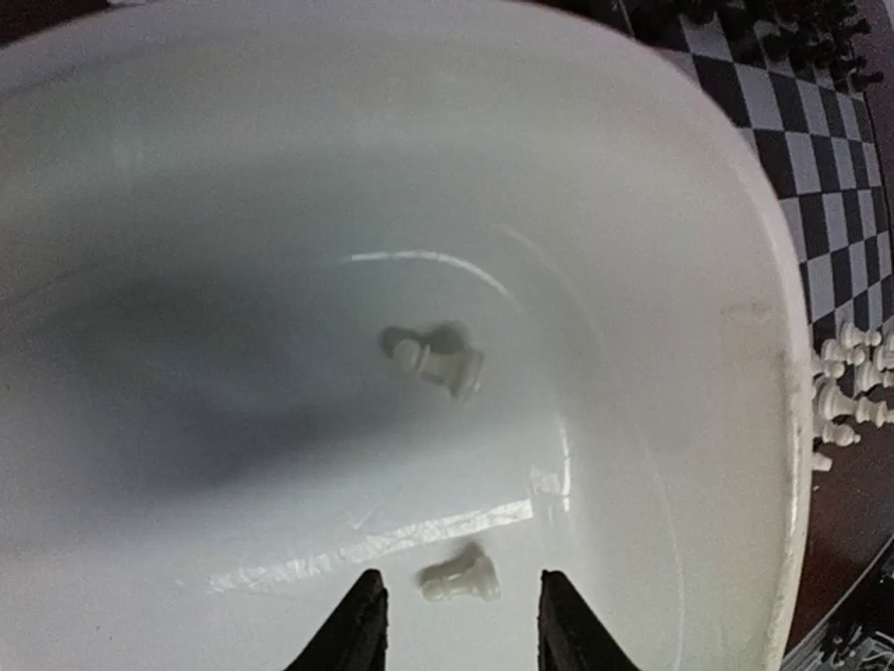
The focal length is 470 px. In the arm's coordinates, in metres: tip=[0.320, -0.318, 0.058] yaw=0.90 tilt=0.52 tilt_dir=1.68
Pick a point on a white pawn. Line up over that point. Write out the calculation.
White pawn: pixel (852, 336)
Where the gripper would land: (407, 514)
Gap right in the picture ≈ 0.263 m
Gap up in the picture ≈ 0.053 m
Picture right, in the arm's axes = (cos(yaw), sin(yaw)) = (cos(0.90), sin(0.90)) = (0.622, 0.783)
Picture up, in the arm's axes = (-sin(yaw), cos(yaw)) = (-0.783, 0.622)
Move = gap right × picture right + gap up × picture up = 0.263 × (0.622, 0.783) + 0.053 × (-0.783, 0.622) = (0.122, 0.239) m
Target = tip + move = (0.320, -0.318) + (0.122, 0.239) = (0.442, -0.079) m
Length of the move = √(0.122² + 0.239²) = 0.268 m
Lined up before moving (within 0.02 m)? 0.268 ≥ 0.02, so no
